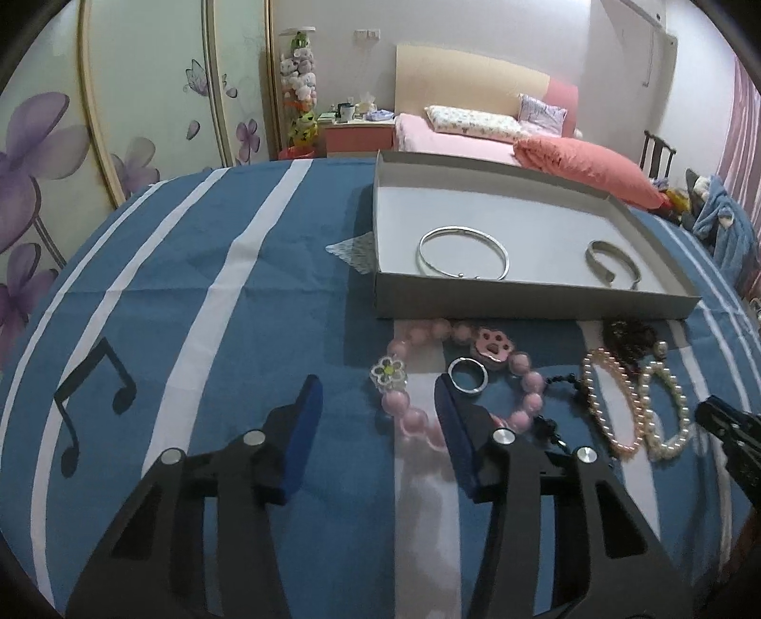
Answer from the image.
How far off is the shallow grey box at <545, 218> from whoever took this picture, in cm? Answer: 26.7 centimetres.
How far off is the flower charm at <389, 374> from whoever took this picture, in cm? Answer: 13.8 centimetres.
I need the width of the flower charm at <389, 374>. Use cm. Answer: Roughly 1.7 centimetres.
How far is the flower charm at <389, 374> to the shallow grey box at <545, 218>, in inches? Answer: Somewhere around 9.9 inches.
